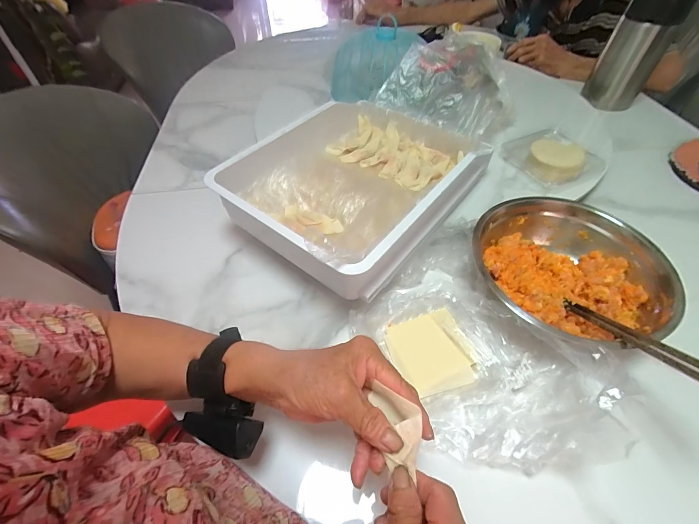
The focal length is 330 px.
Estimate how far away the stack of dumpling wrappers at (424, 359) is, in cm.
39.8
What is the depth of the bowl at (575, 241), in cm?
43.2
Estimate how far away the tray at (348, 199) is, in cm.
50.7
